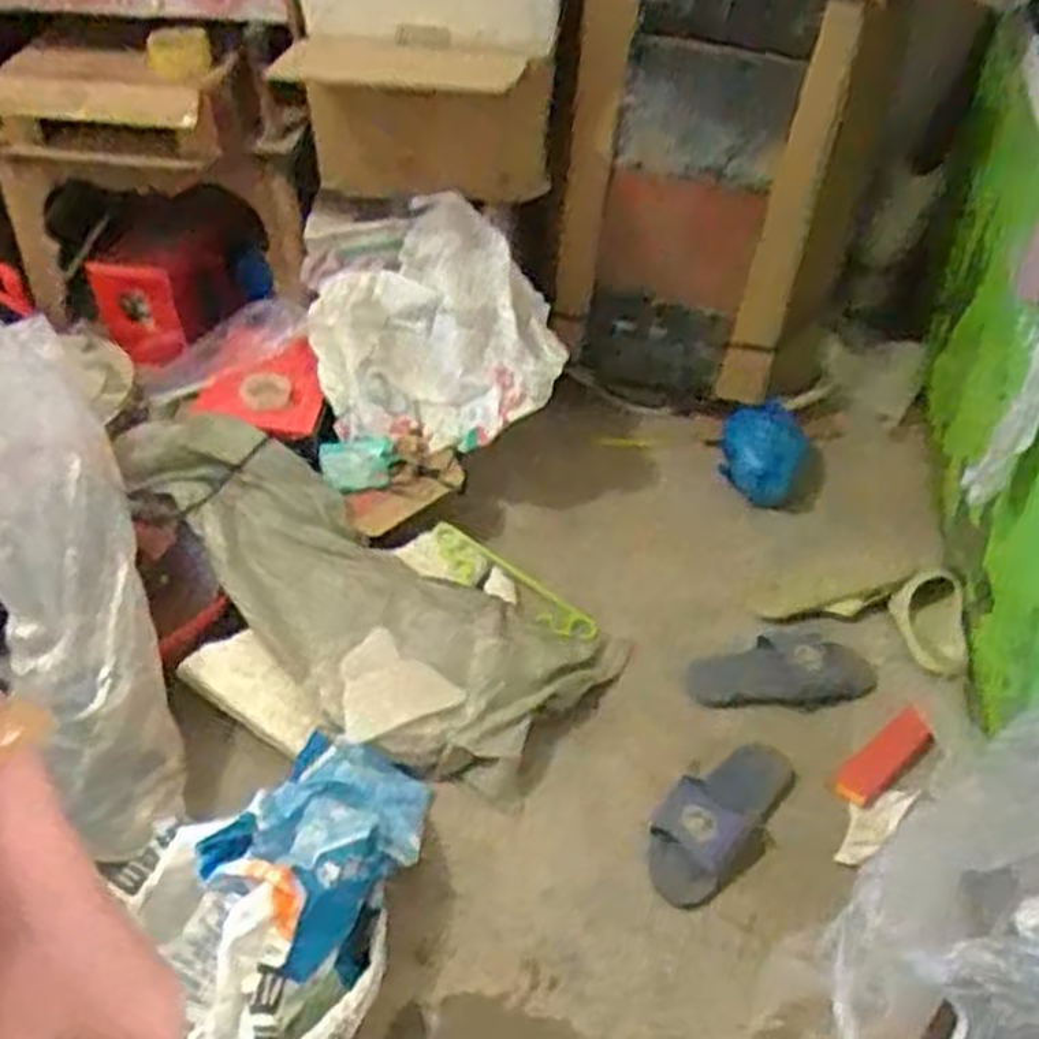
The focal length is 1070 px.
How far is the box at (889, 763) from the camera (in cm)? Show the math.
Opposite edges: (840, 798), (925, 720)
Real span ≈ 16.2 cm
Span in pixels = √((925 - 840)² + (798 - 720)²) = 115 px
Distance from the camera = focal length · real span / span in pixels = 1070 · 16.2 / 115 = 150.7 cm
